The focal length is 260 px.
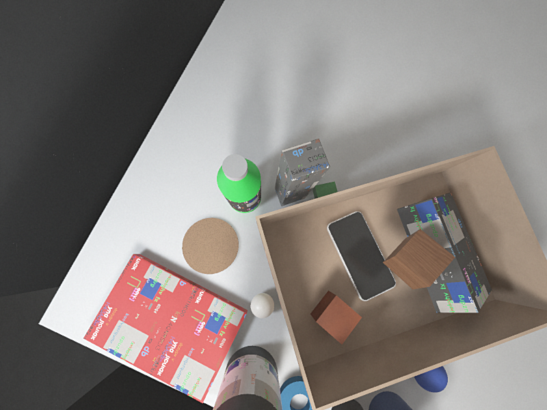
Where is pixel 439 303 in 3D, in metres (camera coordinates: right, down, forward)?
(0.259, 0.153, 0.411)

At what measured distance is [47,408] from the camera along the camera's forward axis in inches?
46.05

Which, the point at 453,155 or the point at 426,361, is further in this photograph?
the point at 453,155

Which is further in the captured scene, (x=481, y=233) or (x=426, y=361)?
(x=481, y=233)

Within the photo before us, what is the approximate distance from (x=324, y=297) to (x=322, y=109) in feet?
1.188

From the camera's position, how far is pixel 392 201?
1.651ft

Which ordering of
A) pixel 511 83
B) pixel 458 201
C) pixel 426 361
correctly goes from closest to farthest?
pixel 426 361 < pixel 458 201 < pixel 511 83

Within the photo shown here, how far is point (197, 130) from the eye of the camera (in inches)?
20.28

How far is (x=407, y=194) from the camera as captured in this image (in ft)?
1.663

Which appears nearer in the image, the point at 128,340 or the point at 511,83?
the point at 128,340

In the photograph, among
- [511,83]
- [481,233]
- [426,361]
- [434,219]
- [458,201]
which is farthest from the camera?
[511,83]

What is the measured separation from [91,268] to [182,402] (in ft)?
2.442

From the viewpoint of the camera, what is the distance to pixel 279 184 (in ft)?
1.370

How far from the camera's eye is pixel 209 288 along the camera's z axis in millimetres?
466

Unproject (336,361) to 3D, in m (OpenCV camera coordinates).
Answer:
(0.104, 0.257, 0.432)

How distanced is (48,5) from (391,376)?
2.257ft

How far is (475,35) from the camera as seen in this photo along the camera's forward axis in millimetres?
579

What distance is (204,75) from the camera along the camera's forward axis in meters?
0.536

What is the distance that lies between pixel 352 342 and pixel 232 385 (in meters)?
0.229

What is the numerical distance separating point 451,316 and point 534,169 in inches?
13.63

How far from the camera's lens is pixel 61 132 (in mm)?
467

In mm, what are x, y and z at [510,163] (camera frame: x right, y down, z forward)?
(476, -83, 530)

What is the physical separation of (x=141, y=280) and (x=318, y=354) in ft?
1.070
